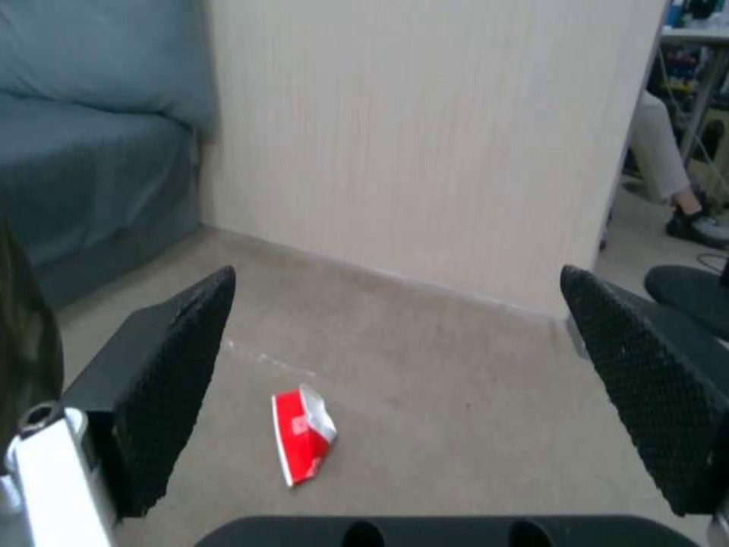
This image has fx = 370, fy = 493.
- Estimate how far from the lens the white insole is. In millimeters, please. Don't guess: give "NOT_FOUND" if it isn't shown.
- NOT_FOUND
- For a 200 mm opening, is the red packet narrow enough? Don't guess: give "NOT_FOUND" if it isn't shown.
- yes
